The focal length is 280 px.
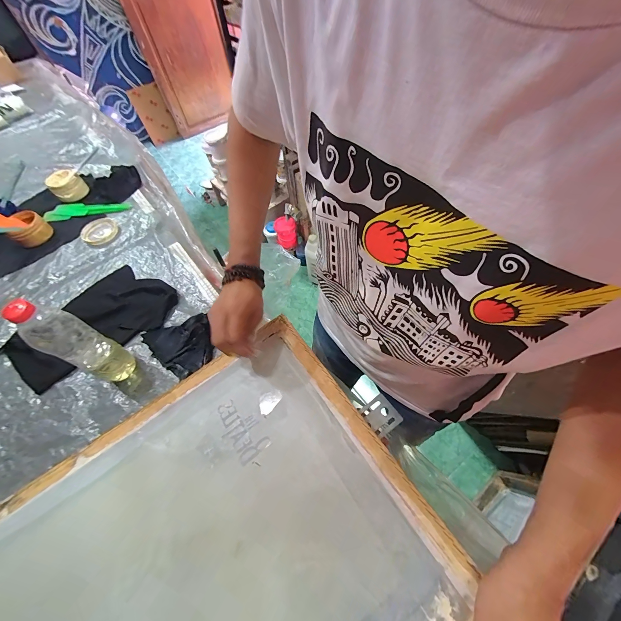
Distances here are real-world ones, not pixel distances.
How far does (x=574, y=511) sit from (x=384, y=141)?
1.191 ft

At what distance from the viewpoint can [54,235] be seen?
82.4 centimetres

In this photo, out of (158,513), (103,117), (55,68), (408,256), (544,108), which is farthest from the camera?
(55,68)

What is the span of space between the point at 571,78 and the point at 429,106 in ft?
0.223

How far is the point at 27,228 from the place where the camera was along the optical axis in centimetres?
76.7

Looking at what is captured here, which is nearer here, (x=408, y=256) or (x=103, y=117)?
(x=408, y=256)

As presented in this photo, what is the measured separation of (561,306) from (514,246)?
5.8 centimetres

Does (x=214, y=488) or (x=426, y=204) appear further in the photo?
(x=214, y=488)

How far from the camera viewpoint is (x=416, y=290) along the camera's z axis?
273 mm

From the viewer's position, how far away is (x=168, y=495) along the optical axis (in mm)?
387

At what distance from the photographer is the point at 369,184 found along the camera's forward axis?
242 millimetres

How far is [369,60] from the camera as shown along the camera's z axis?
0.182 metres

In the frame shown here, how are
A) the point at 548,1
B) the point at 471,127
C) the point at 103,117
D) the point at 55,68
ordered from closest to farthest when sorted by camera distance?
the point at 548,1 → the point at 471,127 → the point at 103,117 → the point at 55,68

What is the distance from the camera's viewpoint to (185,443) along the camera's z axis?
0.418 metres

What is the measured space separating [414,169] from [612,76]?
0.103 m

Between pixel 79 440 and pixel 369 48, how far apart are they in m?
0.688

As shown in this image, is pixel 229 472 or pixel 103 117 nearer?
pixel 229 472

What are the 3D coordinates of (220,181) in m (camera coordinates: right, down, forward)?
(-0.613, -0.886, 1.901)

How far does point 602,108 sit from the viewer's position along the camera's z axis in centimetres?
12.2

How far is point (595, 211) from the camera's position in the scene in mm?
145

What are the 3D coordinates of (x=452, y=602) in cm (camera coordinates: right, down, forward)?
(14.2, 29.1, 28.4)

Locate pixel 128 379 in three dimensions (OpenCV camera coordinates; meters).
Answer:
(-0.362, 0.136, 0.564)

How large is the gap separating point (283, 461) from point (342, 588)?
14.1cm
